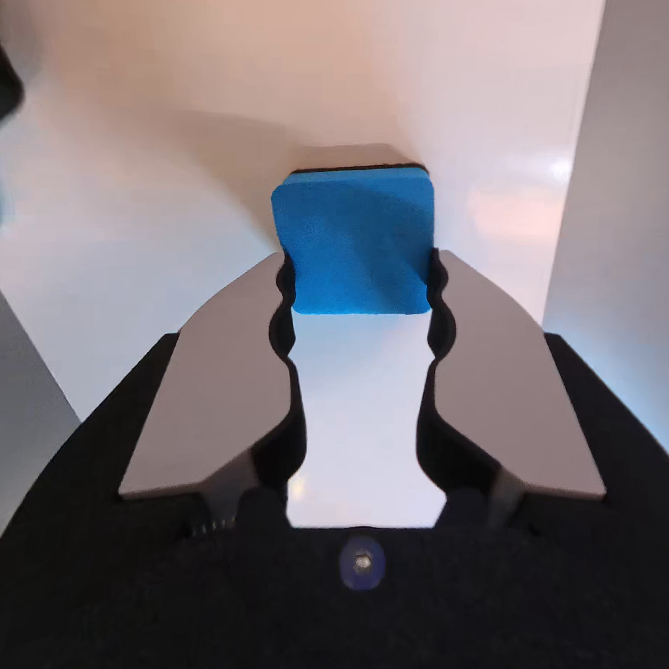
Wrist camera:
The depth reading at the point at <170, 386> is eight centimetres.
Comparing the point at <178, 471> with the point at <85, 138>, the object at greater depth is the point at <85, 138>.
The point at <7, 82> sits nine centimetres from the camera.
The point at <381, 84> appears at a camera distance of eleven centimetres.
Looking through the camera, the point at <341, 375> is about nineteen centimetres away.
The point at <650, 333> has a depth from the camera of sixteen centimetres.
